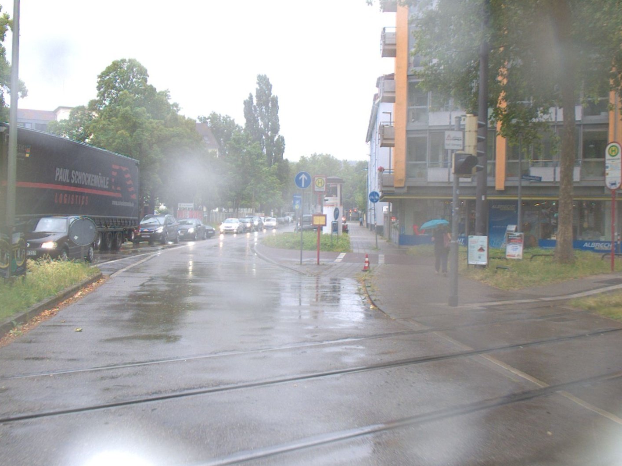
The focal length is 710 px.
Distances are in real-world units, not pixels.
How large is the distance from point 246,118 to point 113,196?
28.4 feet

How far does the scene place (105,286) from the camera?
1538cm

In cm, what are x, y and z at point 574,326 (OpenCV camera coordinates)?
(407, 138, 1114)

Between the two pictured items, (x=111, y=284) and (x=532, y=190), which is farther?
(x=532, y=190)

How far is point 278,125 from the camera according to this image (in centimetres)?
2476

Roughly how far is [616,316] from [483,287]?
540 cm

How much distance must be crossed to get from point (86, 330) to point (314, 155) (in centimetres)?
1617

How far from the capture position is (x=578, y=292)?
55.0 feet

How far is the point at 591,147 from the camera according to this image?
1542 inches

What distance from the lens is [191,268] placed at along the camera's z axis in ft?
214

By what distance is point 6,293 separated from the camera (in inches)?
427

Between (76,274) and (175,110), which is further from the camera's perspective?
(175,110)

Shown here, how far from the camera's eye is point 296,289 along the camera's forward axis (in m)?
25.0

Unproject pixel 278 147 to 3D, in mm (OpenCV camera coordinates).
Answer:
(-1146, -2884, 24837)

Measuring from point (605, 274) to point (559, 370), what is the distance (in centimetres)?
1401

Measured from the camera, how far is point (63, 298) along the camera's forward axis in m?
12.4

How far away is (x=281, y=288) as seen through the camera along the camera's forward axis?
24975mm

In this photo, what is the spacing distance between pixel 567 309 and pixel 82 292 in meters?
9.32

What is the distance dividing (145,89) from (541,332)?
191 ft

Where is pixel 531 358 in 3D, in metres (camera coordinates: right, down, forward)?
(2.58, 1.40, 8.43)

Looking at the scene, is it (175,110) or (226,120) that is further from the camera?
(175,110)

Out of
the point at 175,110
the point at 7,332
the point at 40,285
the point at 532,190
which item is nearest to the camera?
the point at 7,332

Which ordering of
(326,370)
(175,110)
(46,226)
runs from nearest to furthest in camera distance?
(326,370), (46,226), (175,110)
